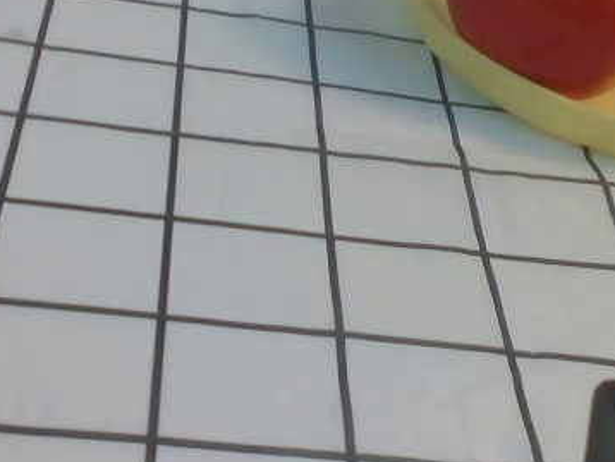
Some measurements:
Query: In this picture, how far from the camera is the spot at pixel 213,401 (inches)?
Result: 9.9 inches.
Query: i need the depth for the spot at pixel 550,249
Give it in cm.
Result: 32.1 centimeters.
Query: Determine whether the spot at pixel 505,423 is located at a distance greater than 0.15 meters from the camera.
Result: Yes.
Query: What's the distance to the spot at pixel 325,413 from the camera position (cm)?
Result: 25.7 centimeters.
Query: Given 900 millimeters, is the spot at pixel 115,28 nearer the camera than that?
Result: Yes.
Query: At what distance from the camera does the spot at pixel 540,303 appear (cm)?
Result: 30.2 centimeters.
